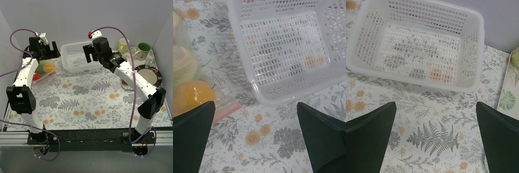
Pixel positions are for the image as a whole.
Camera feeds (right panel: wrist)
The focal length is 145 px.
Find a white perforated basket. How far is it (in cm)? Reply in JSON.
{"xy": [418, 48], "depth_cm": 49.6}
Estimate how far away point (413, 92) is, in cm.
45.4
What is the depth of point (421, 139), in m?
0.422
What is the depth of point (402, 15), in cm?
47.7
